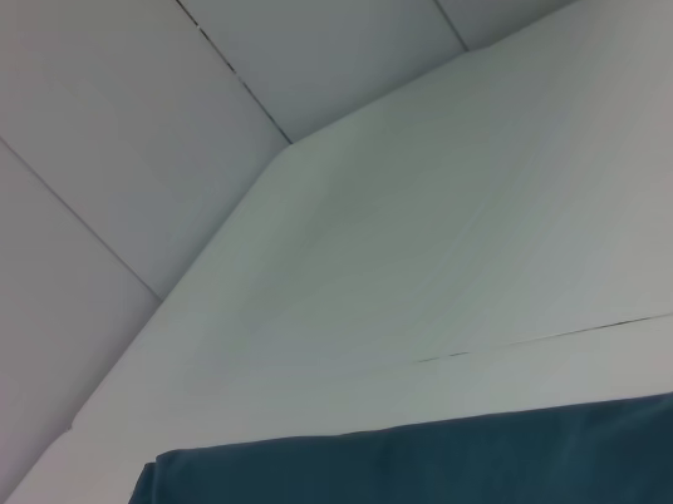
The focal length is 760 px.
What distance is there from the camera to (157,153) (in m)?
1.105

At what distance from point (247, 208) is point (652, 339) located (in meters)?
0.795

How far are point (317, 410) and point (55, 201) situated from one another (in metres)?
0.569

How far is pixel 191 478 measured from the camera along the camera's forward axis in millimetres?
587

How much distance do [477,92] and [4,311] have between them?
0.619 m

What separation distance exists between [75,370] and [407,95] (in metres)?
0.570

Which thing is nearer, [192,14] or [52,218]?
[52,218]

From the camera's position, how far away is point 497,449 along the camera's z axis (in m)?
0.418

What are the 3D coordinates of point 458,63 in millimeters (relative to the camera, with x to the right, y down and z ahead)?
(163, -252, 1017)

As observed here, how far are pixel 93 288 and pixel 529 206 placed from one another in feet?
2.050

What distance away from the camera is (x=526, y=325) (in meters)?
0.490

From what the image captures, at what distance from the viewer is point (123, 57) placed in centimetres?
108.4

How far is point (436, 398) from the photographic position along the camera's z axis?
49.3cm

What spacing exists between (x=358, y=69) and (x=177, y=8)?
11.52 inches

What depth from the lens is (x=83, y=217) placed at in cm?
100.9

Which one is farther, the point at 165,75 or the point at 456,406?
the point at 165,75

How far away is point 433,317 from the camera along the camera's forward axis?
570 millimetres

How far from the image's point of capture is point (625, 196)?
1.746 ft

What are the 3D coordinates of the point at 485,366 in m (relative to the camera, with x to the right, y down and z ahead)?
(0.095, 0.073, 0.486)

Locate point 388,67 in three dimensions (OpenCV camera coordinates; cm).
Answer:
(7.5, -26.6, 109.4)

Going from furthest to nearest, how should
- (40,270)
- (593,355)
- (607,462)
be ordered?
(40,270), (593,355), (607,462)

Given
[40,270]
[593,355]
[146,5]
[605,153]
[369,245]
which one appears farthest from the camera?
[146,5]

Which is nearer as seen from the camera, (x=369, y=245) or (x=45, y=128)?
(x=369, y=245)
